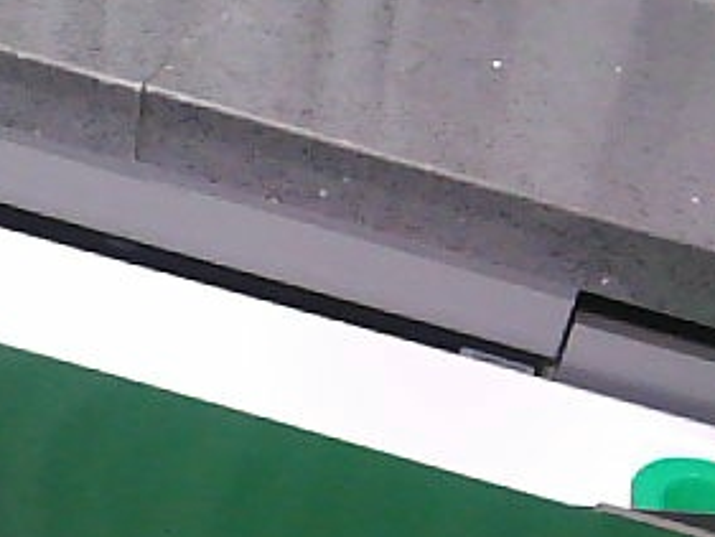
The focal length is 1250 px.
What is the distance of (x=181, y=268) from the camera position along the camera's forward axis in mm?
634

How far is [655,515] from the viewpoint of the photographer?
1.425 feet

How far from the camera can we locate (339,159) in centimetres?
57.9

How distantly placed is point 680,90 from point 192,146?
309 millimetres

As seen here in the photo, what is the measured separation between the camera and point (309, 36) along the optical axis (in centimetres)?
68.5

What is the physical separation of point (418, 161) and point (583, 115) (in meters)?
0.137

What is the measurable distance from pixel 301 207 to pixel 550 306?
0.422ft

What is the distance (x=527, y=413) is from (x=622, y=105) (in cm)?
20.6

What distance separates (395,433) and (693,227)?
0.554 feet

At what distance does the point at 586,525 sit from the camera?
0.410 meters

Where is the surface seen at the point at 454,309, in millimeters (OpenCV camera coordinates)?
(48, 20, 613)

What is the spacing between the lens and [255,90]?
23.85 inches

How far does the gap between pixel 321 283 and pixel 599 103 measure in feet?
0.636

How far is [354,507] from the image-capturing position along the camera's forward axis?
15.61 inches

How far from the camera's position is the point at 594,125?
2.170 feet

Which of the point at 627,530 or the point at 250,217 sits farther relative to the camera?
the point at 250,217

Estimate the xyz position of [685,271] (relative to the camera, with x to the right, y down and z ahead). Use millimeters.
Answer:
(150, 1, 569)

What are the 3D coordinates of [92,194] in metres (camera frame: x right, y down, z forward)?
(-0.128, -0.035, 0.620)

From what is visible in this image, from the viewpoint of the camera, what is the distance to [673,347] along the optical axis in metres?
0.600
